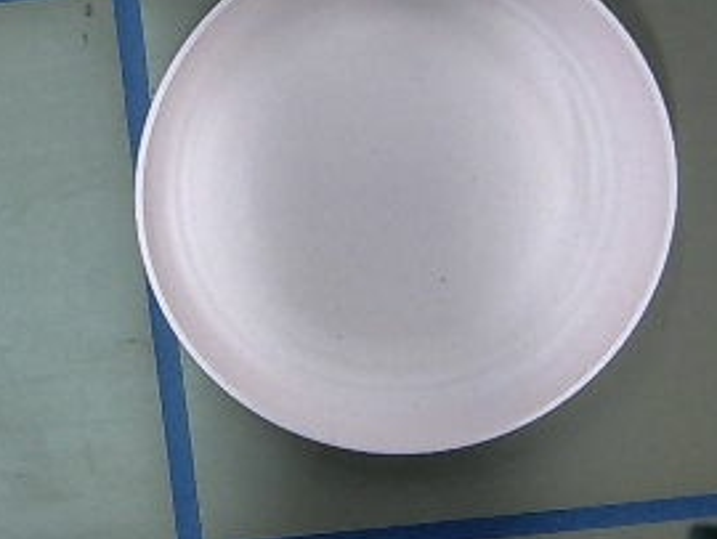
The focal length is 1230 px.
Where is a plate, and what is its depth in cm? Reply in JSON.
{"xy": [410, 187], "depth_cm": 47.8}
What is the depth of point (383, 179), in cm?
47.8
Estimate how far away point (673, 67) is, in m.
0.472
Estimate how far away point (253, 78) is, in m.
0.470
